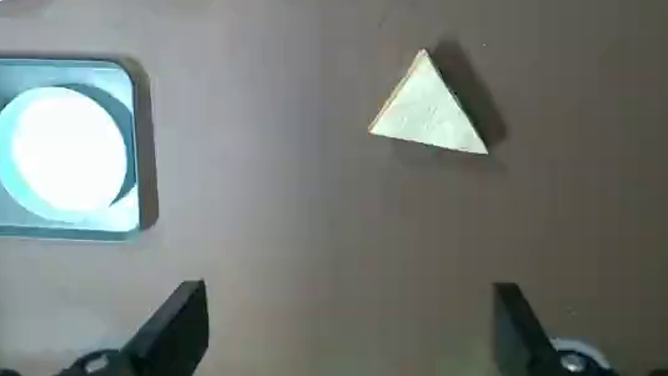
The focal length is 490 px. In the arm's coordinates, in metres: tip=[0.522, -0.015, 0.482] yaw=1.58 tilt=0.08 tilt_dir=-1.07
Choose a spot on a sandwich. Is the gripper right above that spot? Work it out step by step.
Sandwich: at (425, 110)
Going straight down, the gripper lands at: (398, 110)
Error right in the image ≈ 0.032 m
Error up in the image ≈ 0.000 m
Image right, in the arm's axes = (cos(yaw), sin(yaw)) = (cos(1.58), sin(1.58)) = (-0.009, 1.000)
Image up, in the arm's axes = (-sin(yaw), cos(yaw)) = (-1.000, -0.009)
Move = error right * image right + error up * image up = 0.032 * (-0.009, 1.000) + 0.000 * (-1.000, -0.009) = (0.000, 0.032) m
New position = tip + move = (0.522, -0.015) + (0.000, 0.032) = (0.522, 0.017) m
Length of the move = sqrt(0.000^2 + 0.032^2) = 0.032 m
Lined up (within 0.02 m)? 0.032 >= 0.02, so no
